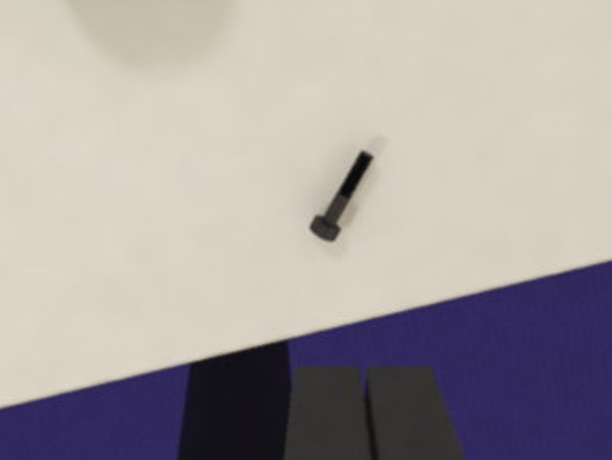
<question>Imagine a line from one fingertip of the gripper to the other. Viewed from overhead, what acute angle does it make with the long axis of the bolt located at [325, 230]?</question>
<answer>62°.</answer>
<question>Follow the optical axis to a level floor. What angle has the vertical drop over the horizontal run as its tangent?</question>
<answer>69°.</answer>
